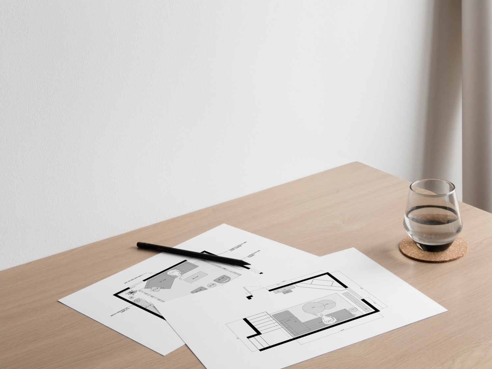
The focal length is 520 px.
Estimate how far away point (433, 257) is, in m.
0.852
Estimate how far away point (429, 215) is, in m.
0.833
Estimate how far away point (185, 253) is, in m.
0.893
